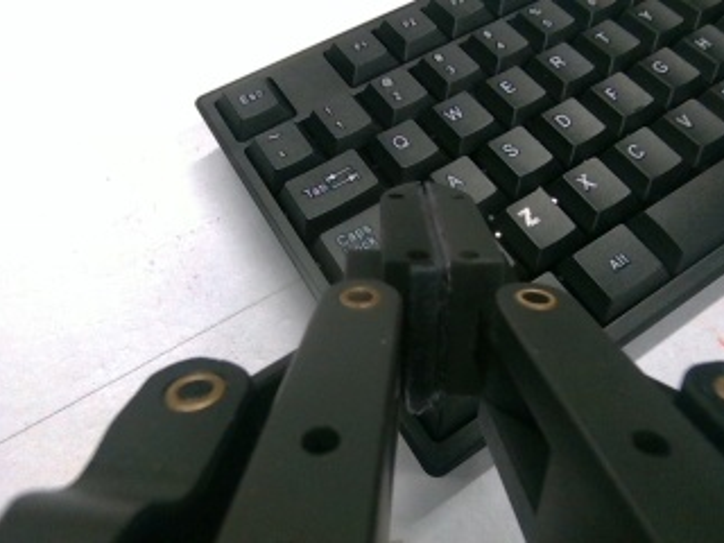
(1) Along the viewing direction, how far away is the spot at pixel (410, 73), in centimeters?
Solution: Looks like 15.1 centimeters.
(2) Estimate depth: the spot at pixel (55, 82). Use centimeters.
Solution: 18.7 centimeters from the camera.
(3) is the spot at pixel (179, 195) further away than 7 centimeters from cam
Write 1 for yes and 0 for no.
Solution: 1
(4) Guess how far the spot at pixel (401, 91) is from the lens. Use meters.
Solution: 0.141 meters from the camera.
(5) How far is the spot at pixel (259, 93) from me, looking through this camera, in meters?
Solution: 0.145 meters, roughly.
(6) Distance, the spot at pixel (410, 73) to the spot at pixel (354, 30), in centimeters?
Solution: roughly 2.5 centimeters
